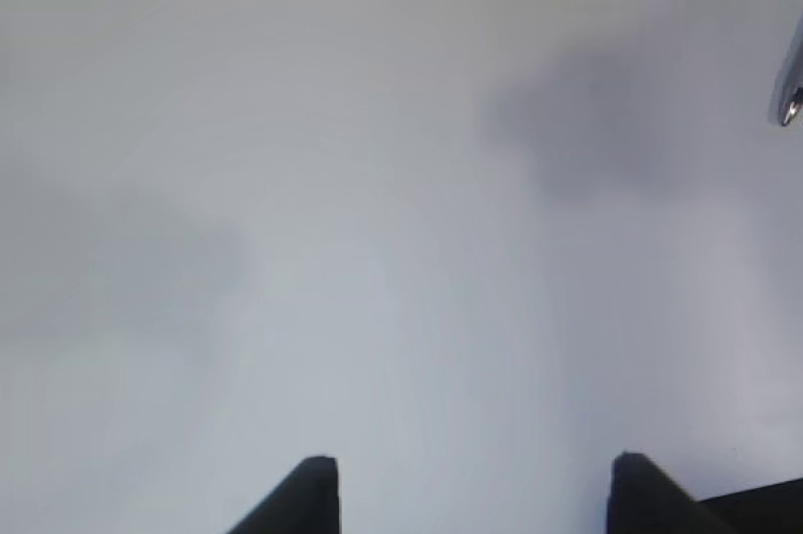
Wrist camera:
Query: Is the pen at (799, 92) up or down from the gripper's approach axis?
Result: Up
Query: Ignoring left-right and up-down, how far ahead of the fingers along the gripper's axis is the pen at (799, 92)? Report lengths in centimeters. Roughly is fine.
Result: 23 cm
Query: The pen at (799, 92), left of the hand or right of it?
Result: Right
